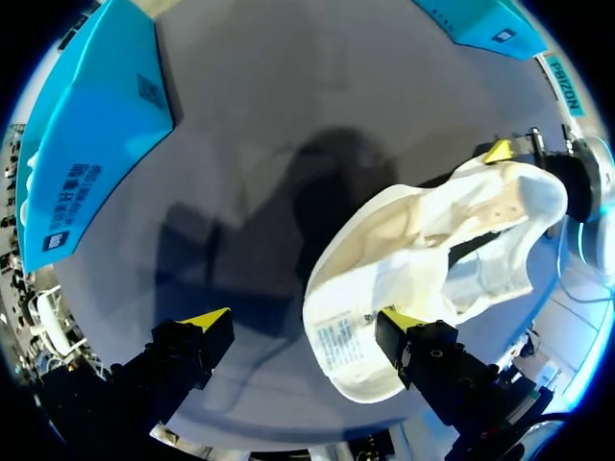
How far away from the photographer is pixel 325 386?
226 mm

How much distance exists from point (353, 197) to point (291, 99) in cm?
11.1

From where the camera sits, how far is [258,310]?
20.0 cm

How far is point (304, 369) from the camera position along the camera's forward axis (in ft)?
0.714

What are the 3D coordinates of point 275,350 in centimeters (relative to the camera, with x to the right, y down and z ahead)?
(-3.6, 13.6, 21.1)

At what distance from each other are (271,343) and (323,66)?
30.6cm

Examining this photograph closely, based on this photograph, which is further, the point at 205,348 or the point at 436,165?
the point at 436,165

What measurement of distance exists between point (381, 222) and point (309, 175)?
7.6 cm

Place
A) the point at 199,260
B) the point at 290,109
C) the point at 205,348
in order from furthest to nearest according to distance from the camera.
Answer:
the point at 199,260 → the point at 290,109 → the point at 205,348

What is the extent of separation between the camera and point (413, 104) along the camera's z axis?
0.524 ft

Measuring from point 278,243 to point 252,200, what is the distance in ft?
0.153

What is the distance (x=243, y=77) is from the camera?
0.154 metres

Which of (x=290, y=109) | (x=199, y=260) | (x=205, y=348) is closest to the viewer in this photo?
(x=205, y=348)

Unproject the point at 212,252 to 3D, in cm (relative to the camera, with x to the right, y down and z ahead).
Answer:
(-9.3, 1.7, 18.8)

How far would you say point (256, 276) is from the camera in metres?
0.193

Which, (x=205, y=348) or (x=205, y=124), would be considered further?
(x=205, y=124)

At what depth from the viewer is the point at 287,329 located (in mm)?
205

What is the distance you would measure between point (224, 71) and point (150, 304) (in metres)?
0.299

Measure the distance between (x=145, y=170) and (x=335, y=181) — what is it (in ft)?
0.695

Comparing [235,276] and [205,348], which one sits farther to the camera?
[235,276]

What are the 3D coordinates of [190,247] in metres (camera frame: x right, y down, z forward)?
(-0.119, 0.013, 0.187)

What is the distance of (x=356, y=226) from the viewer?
0.155 metres

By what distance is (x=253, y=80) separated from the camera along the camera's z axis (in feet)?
0.510
